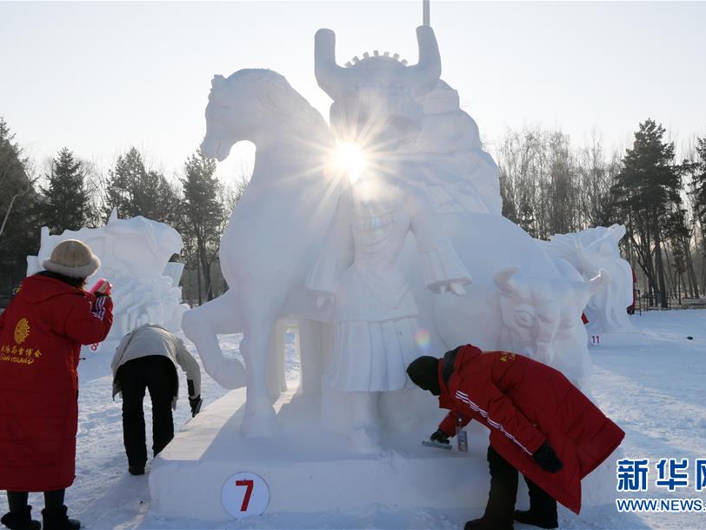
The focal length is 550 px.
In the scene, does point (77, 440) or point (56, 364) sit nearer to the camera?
point (56, 364)

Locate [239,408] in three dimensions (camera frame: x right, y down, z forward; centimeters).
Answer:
(-74, 94, 359)

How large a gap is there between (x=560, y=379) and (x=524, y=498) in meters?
0.65

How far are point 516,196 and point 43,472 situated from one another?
24.4 meters

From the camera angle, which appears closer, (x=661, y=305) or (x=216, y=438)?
(x=216, y=438)

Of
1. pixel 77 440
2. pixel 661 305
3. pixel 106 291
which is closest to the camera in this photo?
pixel 106 291

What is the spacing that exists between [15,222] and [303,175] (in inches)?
951

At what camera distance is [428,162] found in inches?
155

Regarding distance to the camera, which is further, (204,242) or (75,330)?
(204,242)

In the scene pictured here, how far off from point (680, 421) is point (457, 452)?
265 centimetres

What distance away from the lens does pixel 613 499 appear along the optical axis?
2.58 m

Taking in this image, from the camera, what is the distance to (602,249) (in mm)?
11637

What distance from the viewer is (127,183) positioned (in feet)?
82.8

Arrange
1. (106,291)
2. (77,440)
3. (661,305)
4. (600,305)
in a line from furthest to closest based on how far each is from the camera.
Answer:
(661,305), (600,305), (77,440), (106,291)

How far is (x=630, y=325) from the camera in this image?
37.4 ft

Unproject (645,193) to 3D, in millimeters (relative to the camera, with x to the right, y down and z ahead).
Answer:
(12139, -2959, 22531)

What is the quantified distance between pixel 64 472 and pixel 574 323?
94.2 inches

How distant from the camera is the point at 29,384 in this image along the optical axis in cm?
240

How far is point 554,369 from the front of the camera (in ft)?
7.78

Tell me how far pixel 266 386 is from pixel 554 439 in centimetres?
148

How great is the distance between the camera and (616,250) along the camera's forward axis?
12.1 metres

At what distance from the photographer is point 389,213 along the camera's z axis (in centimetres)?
264

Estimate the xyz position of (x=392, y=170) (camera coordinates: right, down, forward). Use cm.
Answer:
(21, -49, 284)
